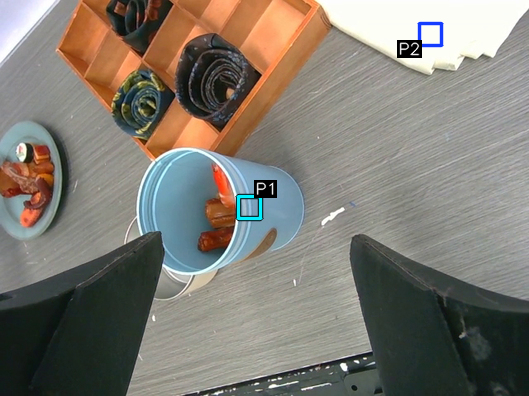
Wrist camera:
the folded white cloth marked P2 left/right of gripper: Right
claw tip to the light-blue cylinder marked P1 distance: 0.11 m
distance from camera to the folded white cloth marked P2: 0.31 m
